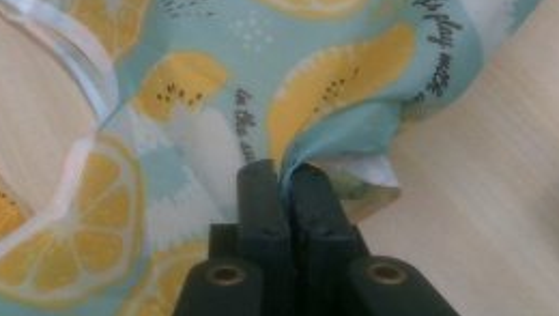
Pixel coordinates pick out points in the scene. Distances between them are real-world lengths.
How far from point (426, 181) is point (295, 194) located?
0.091 metres

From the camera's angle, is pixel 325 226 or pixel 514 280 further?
pixel 514 280

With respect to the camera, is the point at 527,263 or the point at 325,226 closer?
the point at 325,226

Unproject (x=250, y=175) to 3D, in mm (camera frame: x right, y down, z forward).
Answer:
(-7, 4, 102)

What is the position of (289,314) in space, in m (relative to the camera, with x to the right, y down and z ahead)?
(0.002, 0.027, 0.082)

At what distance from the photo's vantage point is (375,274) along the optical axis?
7.2cm

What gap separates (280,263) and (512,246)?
4.45 inches

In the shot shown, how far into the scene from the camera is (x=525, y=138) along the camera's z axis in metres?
0.176

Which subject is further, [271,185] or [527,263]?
[527,263]

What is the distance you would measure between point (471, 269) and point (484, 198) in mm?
25

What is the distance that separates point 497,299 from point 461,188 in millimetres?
38

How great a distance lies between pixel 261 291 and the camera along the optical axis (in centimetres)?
6.6

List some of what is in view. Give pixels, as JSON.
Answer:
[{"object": "bag", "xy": [338, 138]}]

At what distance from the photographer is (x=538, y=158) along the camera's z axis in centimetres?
17.3

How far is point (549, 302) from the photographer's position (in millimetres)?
155

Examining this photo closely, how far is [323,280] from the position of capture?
7.9 cm

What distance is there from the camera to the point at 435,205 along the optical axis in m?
0.166

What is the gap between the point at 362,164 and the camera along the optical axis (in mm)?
113
